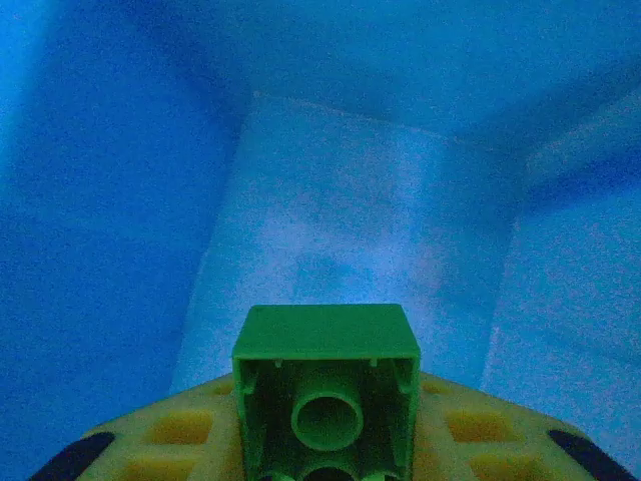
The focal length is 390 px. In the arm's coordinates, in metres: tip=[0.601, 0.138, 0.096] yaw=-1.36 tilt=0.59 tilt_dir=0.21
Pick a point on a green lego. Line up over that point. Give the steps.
Green lego: at (327, 386)
Going straight down, the gripper lands at: (327, 390)
Gap right in the image ≈ 0.000 m
Gap up in the image ≈ 0.006 m
Image right, in the arm's axes = (cos(yaw), sin(yaw)) = (cos(-1.36), sin(-1.36)) = (0.209, -0.978)
Image up, in the arm's axes = (-sin(yaw), cos(yaw)) = (0.978, 0.209)
Move = gap right × image right + gap up × image up = 0.000 × (0.209, -0.978) + 0.006 × (0.978, 0.209) = (0.006, 0.001) m
New position = tip + move = (0.601, 0.138) + (0.006, 0.001) = (0.607, 0.139) m
Distance to move = √(0.006² + 0.001²) = 0.006 m
Lined up before the move (within 0.02 m)? 0.006 < 0.02, so yes
